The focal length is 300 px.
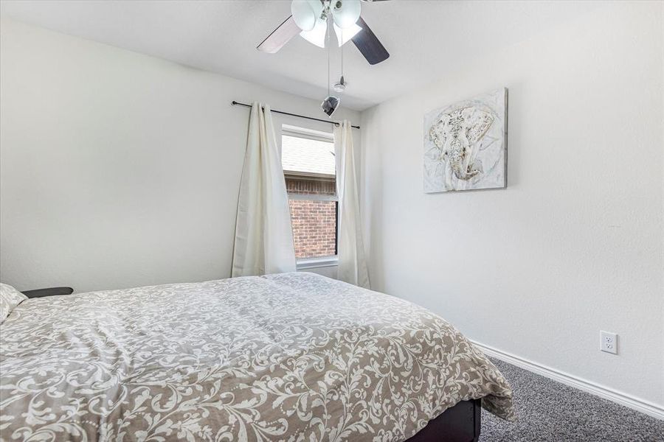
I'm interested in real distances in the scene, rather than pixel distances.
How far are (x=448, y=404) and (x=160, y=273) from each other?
2167mm

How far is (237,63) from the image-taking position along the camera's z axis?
7.95 ft

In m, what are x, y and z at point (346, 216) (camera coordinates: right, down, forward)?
(0.15, -0.04, 3.22)

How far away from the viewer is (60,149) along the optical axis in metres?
2.01

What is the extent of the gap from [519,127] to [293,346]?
2148mm

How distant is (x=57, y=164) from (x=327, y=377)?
228cm

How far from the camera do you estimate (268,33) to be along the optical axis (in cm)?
204

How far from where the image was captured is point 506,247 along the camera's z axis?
2209 mm

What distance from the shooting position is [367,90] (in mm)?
2924

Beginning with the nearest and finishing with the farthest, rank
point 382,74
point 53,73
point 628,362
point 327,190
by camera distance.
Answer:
point 628,362, point 53,73, point 382,74, point 327,190

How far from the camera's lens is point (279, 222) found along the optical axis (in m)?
2.79

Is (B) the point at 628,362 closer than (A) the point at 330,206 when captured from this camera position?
Yes

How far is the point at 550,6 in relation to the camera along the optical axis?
1755 mm

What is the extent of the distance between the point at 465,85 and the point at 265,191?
1906 millimetres

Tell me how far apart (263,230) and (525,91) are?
90.6 inches

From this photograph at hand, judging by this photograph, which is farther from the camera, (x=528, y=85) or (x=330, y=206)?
(x=330, y=206)

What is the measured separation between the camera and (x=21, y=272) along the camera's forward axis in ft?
6.21

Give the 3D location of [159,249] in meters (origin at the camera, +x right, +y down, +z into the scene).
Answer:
(-1.34, 0.22, 2.34)

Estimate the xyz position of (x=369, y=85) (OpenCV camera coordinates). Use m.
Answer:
(0.35, -1.26, 2.81)

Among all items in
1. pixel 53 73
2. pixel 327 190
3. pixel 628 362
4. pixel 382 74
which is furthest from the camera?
pixel 327 190

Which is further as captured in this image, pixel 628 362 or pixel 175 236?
pixel 175 236

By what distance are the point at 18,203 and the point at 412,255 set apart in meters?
2.97

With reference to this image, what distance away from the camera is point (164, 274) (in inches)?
92.5
